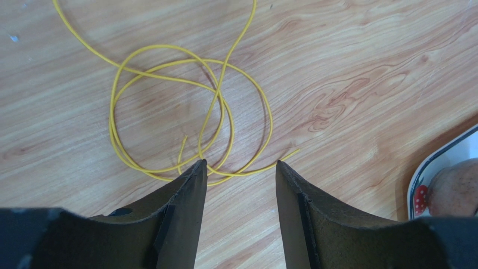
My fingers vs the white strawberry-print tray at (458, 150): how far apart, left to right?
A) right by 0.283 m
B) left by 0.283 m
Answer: A
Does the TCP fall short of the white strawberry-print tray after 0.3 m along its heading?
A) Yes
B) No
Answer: B
